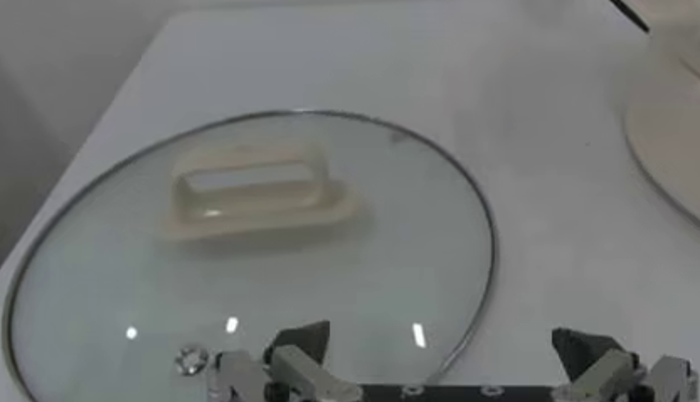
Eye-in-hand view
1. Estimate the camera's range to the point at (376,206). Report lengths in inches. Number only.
14.3
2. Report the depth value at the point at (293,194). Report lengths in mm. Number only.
322
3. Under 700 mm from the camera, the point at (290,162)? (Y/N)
Y.
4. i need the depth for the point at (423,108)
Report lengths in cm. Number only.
45.6
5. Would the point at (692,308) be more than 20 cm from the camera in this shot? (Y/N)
Y.
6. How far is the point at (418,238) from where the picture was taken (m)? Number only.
0.338
